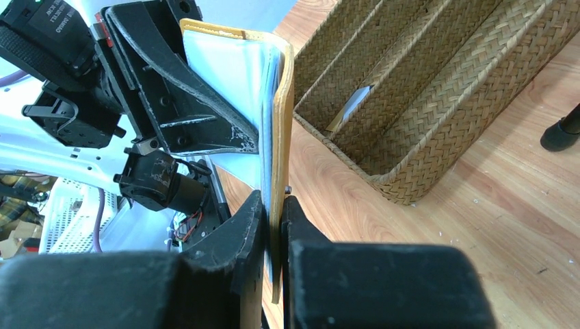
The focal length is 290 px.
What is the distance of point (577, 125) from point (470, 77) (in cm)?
11.5

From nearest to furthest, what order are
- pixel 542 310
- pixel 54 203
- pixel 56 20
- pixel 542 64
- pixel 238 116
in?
pixel 238 116 → pixel 542 310 → pixel 56 20 → pixel 542 64 → pixel 54 203

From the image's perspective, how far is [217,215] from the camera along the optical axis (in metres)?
0.486

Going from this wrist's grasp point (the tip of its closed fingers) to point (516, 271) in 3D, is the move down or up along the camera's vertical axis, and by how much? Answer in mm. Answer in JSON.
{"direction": "down", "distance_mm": 61}

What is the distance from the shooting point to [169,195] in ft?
1.544

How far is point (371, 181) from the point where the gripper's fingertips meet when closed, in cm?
12.8

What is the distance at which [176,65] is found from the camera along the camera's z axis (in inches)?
6.66

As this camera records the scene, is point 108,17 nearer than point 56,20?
Yes

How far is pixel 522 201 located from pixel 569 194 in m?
0.027

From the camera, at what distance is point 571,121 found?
198 millimetres

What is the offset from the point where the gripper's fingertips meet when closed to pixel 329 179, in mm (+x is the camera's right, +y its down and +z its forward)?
(59, 3, 217)

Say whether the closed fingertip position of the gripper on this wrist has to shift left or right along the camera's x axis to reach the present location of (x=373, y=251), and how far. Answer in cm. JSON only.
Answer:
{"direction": "right", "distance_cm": 1.6}

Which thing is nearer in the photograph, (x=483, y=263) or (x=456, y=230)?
(x=483, y=263)

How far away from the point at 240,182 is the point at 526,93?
38.8cm

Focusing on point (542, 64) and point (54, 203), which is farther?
point (54, 203)

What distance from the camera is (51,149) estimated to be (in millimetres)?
398

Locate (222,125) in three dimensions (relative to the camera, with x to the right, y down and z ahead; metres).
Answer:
(-0.040, -0.023, 0.183)

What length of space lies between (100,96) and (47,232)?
864mm

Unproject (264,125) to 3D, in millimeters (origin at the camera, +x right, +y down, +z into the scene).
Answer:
(-8, -13, 106)

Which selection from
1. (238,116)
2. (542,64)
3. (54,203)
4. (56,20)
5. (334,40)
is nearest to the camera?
(238,116)

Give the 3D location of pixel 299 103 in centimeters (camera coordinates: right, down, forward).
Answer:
(1.6, -7.3, 36.6)

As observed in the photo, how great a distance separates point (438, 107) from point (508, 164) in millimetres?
89

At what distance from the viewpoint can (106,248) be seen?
78.1 centimetres

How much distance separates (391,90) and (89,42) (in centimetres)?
27.8

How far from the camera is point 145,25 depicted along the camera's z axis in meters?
0.179

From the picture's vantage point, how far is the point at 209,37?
0.475ft

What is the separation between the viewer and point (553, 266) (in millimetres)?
200
